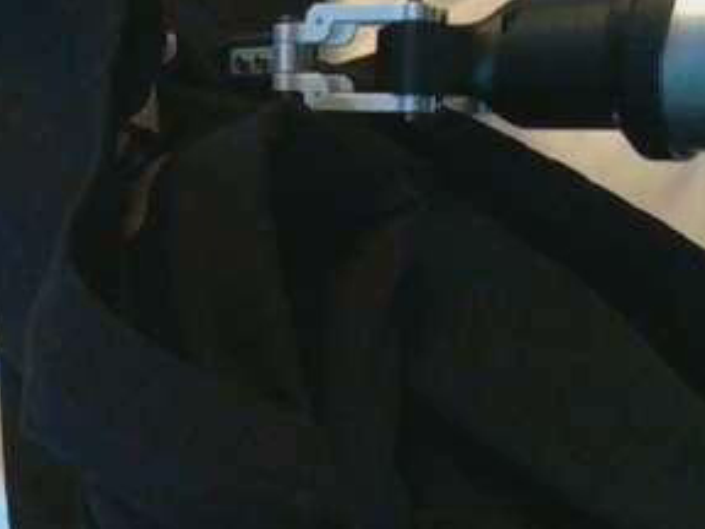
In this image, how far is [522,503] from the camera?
1.089 feet

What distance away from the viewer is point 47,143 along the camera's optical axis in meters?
0.35

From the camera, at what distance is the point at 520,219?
1.341 feet

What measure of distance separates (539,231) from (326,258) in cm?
8.9

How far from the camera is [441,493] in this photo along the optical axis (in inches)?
13.20

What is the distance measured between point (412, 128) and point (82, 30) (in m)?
0.14

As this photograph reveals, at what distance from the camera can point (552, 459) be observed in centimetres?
33.1

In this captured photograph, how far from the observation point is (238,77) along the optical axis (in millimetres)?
396

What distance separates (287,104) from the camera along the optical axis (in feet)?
1.24

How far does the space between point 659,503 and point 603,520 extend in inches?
0.73

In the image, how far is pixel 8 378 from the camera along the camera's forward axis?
12.60 inches

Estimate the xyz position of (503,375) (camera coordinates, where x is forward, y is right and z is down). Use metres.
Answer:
(0.347, 0.052, 0.040)

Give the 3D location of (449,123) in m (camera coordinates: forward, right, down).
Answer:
(0.418, 0.038, -0.057)

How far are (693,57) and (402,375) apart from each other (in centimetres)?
13.4

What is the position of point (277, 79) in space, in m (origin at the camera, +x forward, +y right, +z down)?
(0.373, -0.029, -0.068)

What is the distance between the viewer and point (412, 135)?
41.8 centimetres
